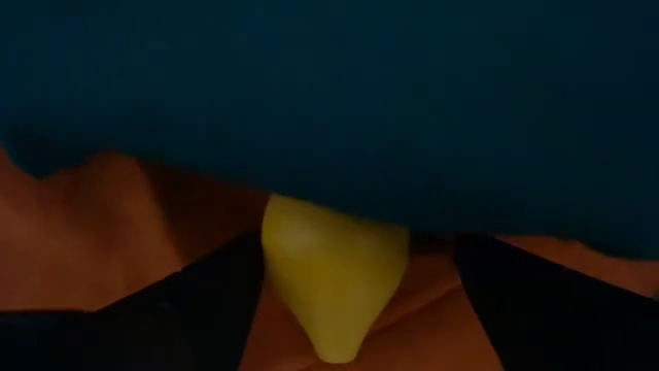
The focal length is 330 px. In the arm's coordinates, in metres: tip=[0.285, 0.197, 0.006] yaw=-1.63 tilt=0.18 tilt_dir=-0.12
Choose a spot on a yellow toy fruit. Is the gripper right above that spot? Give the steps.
Yellow toy fruit: pixel (337, 254)
Where the gripper would land: (362, 246)
Offset right in the picture ≈ -0.010 m
Offset up in the picture ≈ 0.008 m, after correcting for the viewing angle (in raw pixels, the point is below the landing spot)
Picture right, in the arm's axes = (cos(yaw), sin(yaw)) = (cos(-1.63), sin(-1.63)) = (-0.059, -0.998)
Picture up, in the arm's axes = (-sin(yaw), cos(yaw)) = (0.998, -0.059)
Move = offset right × picture right + offset up × picture up = -0.010 × (-0.059, -0.998) + 0.008 × (0.998, -0.059) = (0.009, 0.010) m
Target = tip + move = (0.285, 0.197) + (0.009, 0.010) = (0.294, 0.207) m
Length of the move = √(0.009² + 0.010²) = 0.013 m
Lined up (within 0.02 m)? 0.013 < 0.02, so yes
